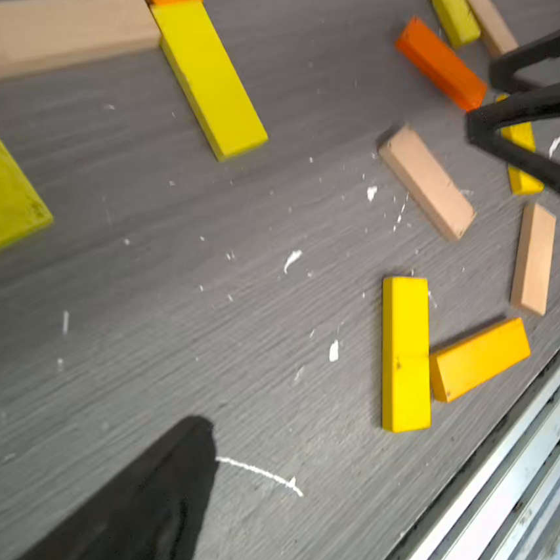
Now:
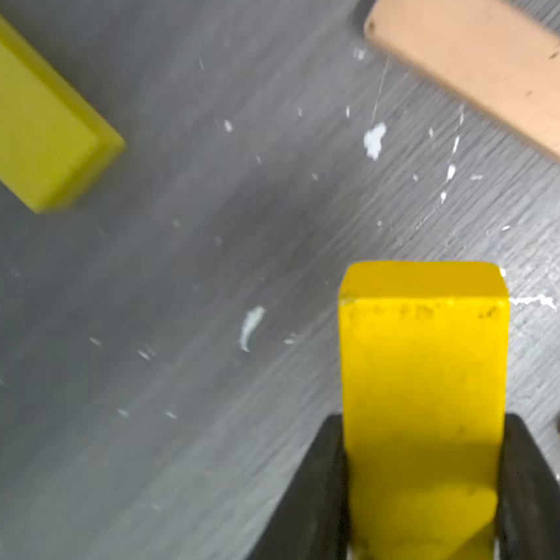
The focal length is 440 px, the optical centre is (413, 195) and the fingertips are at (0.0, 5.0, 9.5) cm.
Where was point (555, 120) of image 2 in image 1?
[445, 208]
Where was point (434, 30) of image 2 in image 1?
[410, 156]
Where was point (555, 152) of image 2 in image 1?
[443, 221]
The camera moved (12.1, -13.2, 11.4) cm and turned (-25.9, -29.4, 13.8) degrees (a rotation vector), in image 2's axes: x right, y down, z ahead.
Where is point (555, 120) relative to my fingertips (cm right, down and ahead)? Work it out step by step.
In image 1: (445, 208)
Lens distortion: small
Corrected for the turn = (445, 208) rotated by (25.9, 29.4, -13.8) degrees = (700, -72)
Disparity in y = -72 - 120 = -192 px
Pixels from centre = -72 - 195 = -267 px
Depth = (focal length * move down - pixels from centre * move ahead) / disparity = (440 * (-13.2) - (-267) * 11.4) / (-192) = (-5808 - (-3043.8)) / (-192) = -2764.2 / (-192) = 14.4 cm
Right of the camera ≈ 4.6 cm
Down from the camera ≈ -2.3 cm
From the fingertips = (right, down, depth) - fingertips = (4.6, -2.3, 14.4) - (0.0, 5.0, 9.5) = (4.6, -7.3, 4.9) cm
Is that point where the fingertips would close? no
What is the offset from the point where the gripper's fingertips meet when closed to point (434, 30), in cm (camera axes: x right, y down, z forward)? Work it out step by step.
In image 1: (410, 156)
Lens distortion: small
Corrected for the turn = (410, 156) rotated by (25.9, 29.4, -13.8) degrees = (638, -128)
Disparity in x = 638 - 434 = 204 px
Pixels from centre = 638 - 413 = 225 px
Depth = (focal length * move right - pixels from centre * move ahead) / disparity = (440 * 12.1 - 225 * 11.4) / 204 = (5324 - 2565) / 204 = 2759 / 204 = 13.5 cm
Right of the camera ≈ 0.6 cm
Down from the camera ≈ -4.7 cm
From the fingertips = (right, down, depth) - fingertips = (0.6, -4.7, 13.5) - (0.0, 5.0, 9.5) = (0.6, -9.7, 4.0) cm
Is that point where the fingertips would close? no
